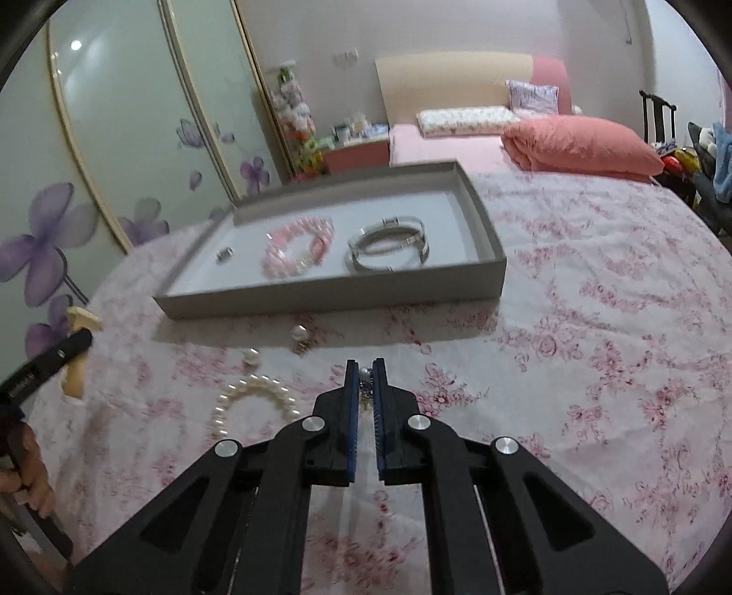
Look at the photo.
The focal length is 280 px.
Operator: Guess how far point (564, 148) is from the lens. Give it in feet.
Robot: 2.4 ft
Operator: Guess how far point (170, 248) is from the lens. Give it in feet.
Robot: 1.4 ft
Operator: Guess how far point (407, 154) is from the lens. Give it in feet.
Robot: 4.3 ft
Operator: Guess how far point (304, 170) is from the lens. Give it in feet.
Robot: 6.4 ft
Operator: Guess how far point (226, 119) is from the lens. Give it in feet.
Robot: 4.3 ft
Operator: Guess how far point (465, 318) is from the lens. Give it in feet.
Robot: 0.6 ft
Operator: What is the depth value of point (261, 189)? Give it in feet.
Robot: 5.7 ft
Operator: Distance from point (304, 170) to point (407, 154)? Give it in feet.
Robot: 3.1 ft
